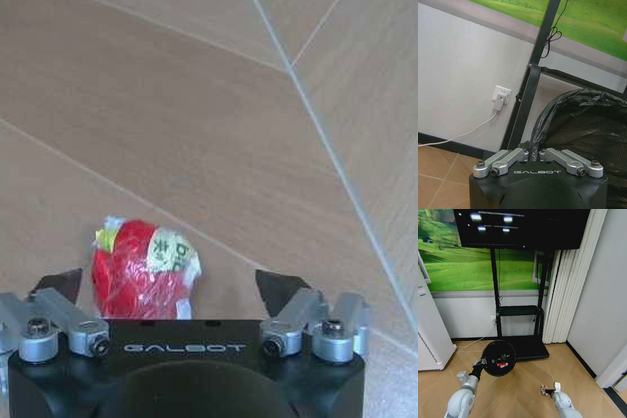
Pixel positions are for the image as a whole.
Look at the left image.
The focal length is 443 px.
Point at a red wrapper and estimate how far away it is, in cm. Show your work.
Pixel: (143, 267)
Endpoints: (91, 266), (201, 271)
Span in pixels = sqrt((201 - 91)**2 + (271 - 266)**2) = 110 px
Actual span ~ 5.5 cm
Distance = focal length * actual span / span in pixels = 443 * 5.5 / 110 = 22.1 cm
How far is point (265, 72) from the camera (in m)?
0.309
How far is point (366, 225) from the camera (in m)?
0.246
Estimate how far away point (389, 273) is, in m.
0.232
